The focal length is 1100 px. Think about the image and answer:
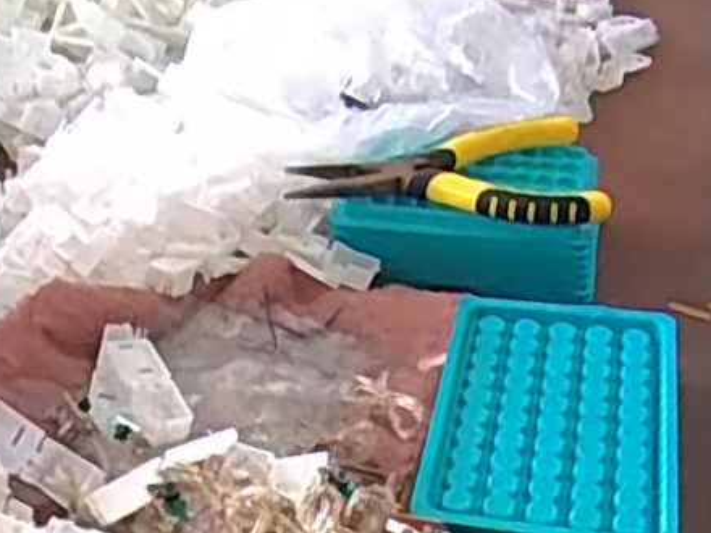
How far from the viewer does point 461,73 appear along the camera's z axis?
674 mm

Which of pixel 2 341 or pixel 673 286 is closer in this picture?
pixel 2 341

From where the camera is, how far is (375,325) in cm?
52.6

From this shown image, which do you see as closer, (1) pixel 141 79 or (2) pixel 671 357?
(2) pixel 671 357

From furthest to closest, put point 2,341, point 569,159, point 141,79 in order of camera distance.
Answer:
point 141,79 > point 569,159 > point 2,341

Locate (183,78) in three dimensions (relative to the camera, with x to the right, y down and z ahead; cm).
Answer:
(-10.0, -11.0, 64.8)

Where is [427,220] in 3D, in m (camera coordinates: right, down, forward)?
(0.036, -0.023, 0.546)

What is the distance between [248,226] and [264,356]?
86mm

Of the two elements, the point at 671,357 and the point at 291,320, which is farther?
the point at 291,320

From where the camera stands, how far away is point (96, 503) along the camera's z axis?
1.256ft

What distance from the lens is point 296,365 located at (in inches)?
19.37

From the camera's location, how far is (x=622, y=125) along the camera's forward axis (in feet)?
2.322

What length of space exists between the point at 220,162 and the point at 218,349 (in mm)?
123

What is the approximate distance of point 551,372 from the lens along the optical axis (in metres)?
0.467

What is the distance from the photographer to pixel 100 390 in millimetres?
458

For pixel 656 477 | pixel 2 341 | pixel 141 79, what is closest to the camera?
pixel 656 477

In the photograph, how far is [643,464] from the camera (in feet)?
1.381

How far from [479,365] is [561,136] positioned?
181mm

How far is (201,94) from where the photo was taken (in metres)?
0.615

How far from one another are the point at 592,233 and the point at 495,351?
91mm

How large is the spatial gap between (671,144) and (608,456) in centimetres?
32.8

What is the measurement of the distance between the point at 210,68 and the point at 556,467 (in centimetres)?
33.8

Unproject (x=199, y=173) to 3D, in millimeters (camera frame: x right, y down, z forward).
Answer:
(-82, -49, 584)
